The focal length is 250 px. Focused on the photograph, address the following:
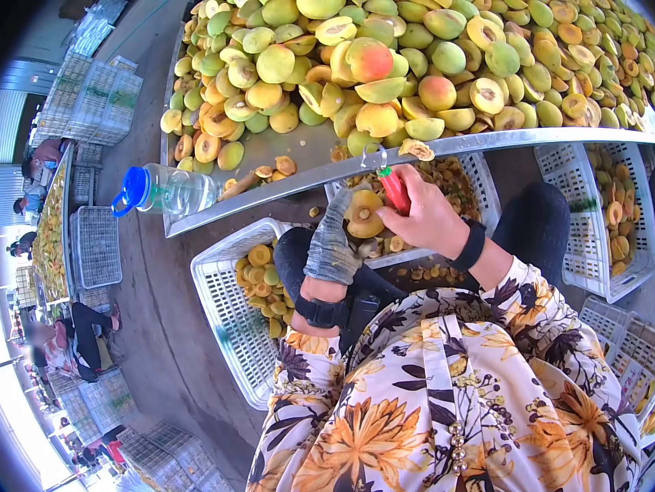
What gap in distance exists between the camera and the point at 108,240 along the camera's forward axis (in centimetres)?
120.0

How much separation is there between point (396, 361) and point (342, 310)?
9.9 centimetres

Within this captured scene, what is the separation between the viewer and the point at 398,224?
0.917 ft

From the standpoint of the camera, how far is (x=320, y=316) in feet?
0.999

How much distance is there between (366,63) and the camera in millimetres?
265

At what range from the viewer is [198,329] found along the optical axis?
1.088 metres

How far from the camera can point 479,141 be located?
1.001 feet

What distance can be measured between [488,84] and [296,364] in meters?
0.499

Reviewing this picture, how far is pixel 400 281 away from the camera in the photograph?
2.576ft

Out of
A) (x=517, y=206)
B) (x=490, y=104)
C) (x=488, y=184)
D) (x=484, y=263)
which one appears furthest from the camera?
(x=488, y=184)

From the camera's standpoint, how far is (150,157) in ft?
3.876

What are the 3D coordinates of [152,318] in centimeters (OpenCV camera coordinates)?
(-107.3, 42.2, 121.2)

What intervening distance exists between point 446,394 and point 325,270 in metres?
0.195

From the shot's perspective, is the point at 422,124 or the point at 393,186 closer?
the point at 393,186

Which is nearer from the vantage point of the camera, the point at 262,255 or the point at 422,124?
the point at 422,124

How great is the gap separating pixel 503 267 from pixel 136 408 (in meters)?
2.748

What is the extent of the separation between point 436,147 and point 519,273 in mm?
213

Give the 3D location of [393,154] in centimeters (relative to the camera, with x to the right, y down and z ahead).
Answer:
(9.7, -13.8, 35.2)

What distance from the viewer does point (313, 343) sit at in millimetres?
307

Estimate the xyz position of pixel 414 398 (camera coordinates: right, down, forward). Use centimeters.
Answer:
(7.7, 13.8, 18.8)

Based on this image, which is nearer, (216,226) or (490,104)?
(490,104)

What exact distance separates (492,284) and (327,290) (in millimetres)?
201

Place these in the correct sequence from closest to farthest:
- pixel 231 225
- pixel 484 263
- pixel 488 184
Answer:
pixel 484 263 < pixel 488 184 < pixel 231 225
